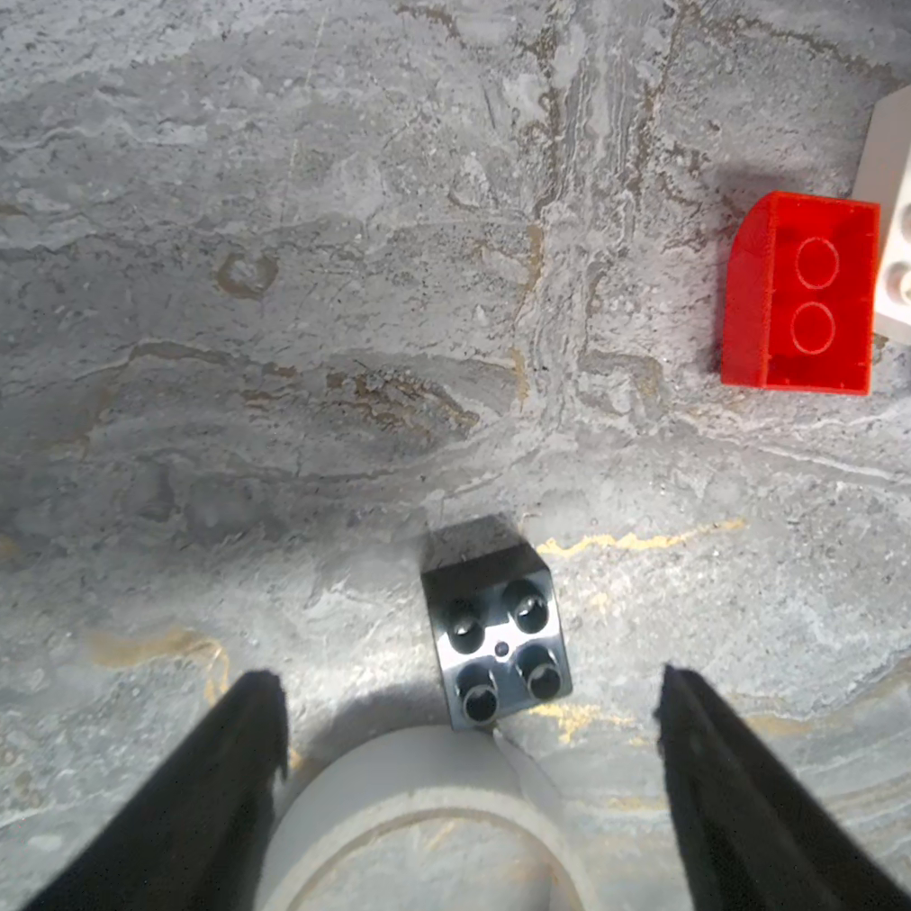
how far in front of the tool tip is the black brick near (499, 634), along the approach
About 4.4 centimeters

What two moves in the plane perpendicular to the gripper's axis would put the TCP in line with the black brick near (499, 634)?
0.6 centimeters right and 3.6 centimeters down

